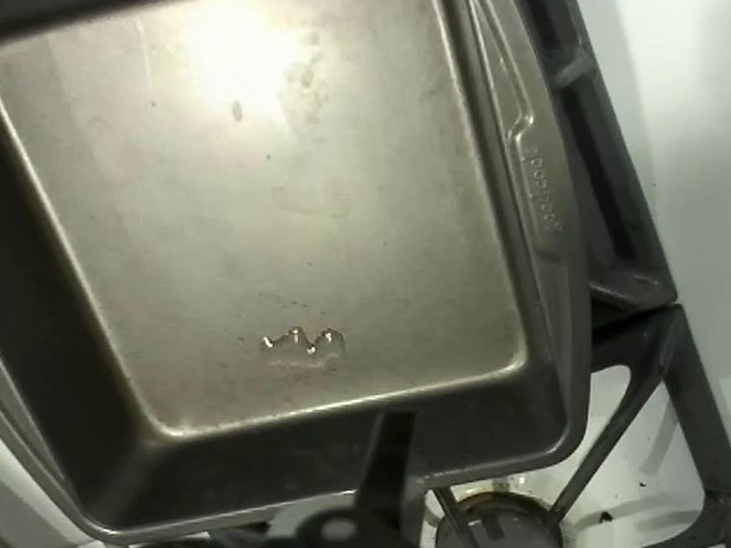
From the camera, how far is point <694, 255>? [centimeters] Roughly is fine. 38cm
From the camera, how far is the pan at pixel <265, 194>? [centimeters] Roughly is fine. 36cm
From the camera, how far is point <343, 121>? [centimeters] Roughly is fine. 34cm
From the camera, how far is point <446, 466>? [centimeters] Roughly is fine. 34cm
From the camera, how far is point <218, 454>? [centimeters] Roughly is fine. 40cm
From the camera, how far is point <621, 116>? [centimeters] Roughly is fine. 36cm
